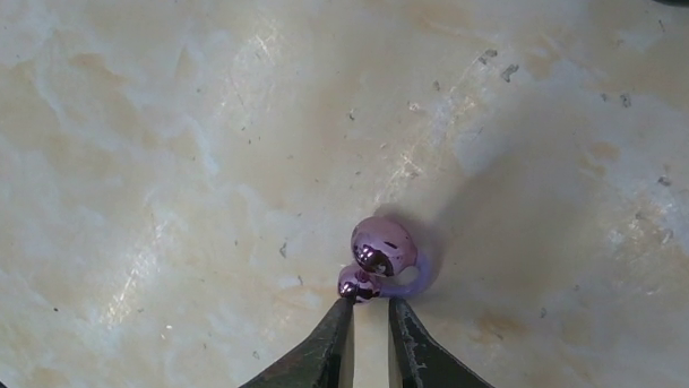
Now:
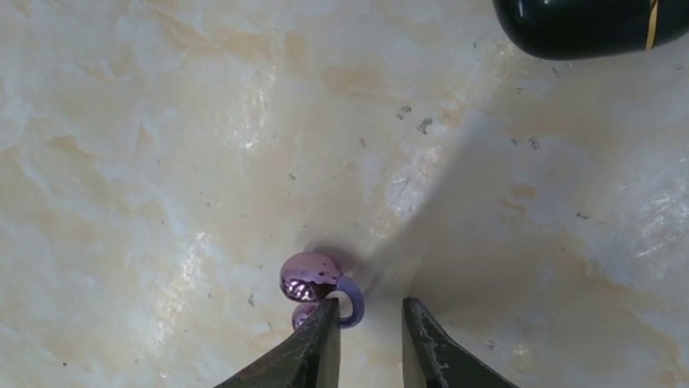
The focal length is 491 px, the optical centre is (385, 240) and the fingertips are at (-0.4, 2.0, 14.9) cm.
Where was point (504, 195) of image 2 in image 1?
[583, 154]
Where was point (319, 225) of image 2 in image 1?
[374, 173]
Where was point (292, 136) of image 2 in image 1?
[358, 73]
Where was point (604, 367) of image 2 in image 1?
[660, 343]
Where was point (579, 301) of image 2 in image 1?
[646, 272]
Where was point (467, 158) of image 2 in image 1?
[550, 112]
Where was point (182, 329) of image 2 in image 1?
[199, 278]
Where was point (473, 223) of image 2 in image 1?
[545, 182]
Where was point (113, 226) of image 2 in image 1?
[135, 159]
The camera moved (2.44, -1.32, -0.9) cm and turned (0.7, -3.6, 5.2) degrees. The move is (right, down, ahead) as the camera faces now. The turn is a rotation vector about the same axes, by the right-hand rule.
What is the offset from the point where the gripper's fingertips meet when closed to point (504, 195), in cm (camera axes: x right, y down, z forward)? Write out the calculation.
Match in image 1: (583, 154)
Lens distortion: small
Without the rotation = (583, 154) rotated by (-0.7, 3.6, -5.2) degrees = (611, 138)
Parallax in x = 611 - 504 = 107 px
Pixels from centre = 611 - 385 = 226 px
Depth = (focal length * move right - pixels from centre * move ahead) / parallax = (491 * 2.44 - 226 * (-0.9)) / 107 = (1198.04 - (-203.4)) / 107 = 1401.44 / 107 = 13.1 cm
Right of the camera = (x - centre x) * depth / focal length = (504 - 385) * 13.1 / 491 = 3.2 cm
Down from the camera = (y - centre y) * depth / focal length = (195 - 240) * 13.1 / 491 = -1.2 cm
From the fingertips = (right, down, depth) - fingertips = (3.2, -1.2, 13.1) - (-0.4, 2.0, 14.9) = (3.6, -3.2, -1.8) cm
Is that point where the fingertips would close? no
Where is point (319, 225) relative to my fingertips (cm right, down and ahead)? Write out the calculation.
Match in image 1: (374, 173)
Lens distortion: small
Without the rotation = (374, 173) rotated by (-0.7, 3.6, -5.2) degrees = (399, 179)
Parallax in x = 399 - 319 = 80 px
Pixels from centre = 399 - 385 = 14 px
Depth = (focal length * move right - pixels from centre * move ahead) / parallax = (491 * 2.44 - 14 * (-0.9)) / 80 = (1198.04 - (-12.6)) / 80 = 1210.64 / 80 = 15.1 cm
Right of the camera = (x - centre x) * depth / focal length = (319 - 385) * 15.1 / 491 = -2.0 cm
Down from the camera = (y - centre y) * depth / focal length = (225 - 240) * 15.1 / 491 = -0.5 cm
From the fingertips = (right, down, depth) - fingertips = (-2.0, -0.5, 15.1) - (-0.4, 2.0, 14.9) = (-1.6, -2.5, 0.2) cm
Is that point where the fingertips would close? no
